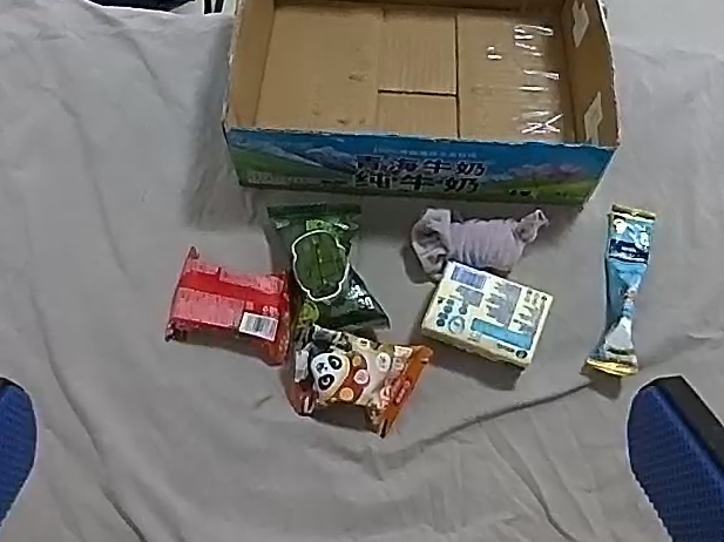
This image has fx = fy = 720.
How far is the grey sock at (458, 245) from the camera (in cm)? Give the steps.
Real size ≈ 10.3 cm
Opposite edges: (411, 245), (528, 245)
Apparent size = 528 − 411 = 117 px
Depth = focal length × real size ÷ apparent size = 720 × 10.3 ÷ 117 = 63.4 cm
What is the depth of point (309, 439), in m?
0.541
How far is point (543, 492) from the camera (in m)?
0.512
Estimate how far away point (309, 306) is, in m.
0.583
